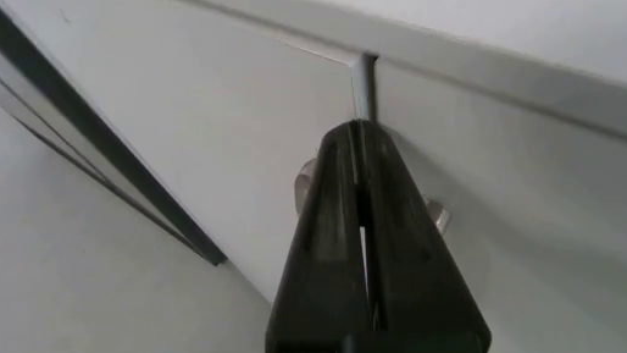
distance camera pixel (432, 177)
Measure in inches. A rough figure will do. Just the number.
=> 5
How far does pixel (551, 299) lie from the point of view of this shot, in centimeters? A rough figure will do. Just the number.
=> 15
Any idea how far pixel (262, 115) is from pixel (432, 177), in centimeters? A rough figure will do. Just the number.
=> 8
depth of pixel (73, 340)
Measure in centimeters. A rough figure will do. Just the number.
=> 100
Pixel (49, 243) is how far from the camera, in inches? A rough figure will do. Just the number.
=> 46
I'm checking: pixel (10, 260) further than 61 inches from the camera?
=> No
